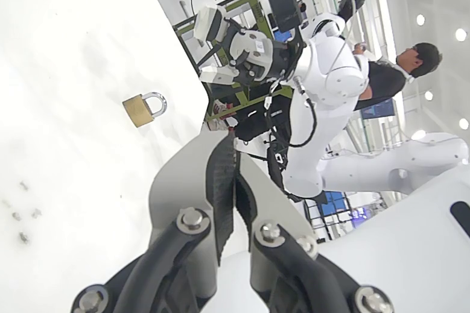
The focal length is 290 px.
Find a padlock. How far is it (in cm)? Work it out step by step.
Pixel: (143, 110)
Edge pixels: (141, 94), (152, 121)
Span in the image = sqrt((152 - 141)^2 + (121 - 94)^2) = 29 px
Physical span ≈ 4.4 cm
Distance = focal length * physical span / span in the image = 290 * 4.4 / 29 = 44.0 cm
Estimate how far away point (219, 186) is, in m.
0.110
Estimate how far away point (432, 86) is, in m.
5.432
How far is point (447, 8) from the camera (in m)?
4.372
